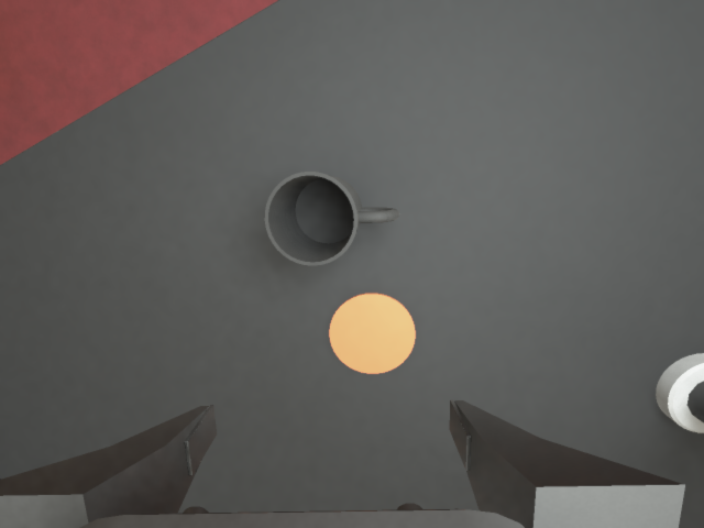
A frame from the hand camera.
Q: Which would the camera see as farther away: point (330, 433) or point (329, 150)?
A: Point (330, 433).
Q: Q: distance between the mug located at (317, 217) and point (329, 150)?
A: Approx. 72 mm.
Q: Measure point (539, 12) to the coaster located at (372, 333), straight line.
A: Approx. 364 mm.
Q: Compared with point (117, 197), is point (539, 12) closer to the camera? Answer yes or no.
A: Yes.
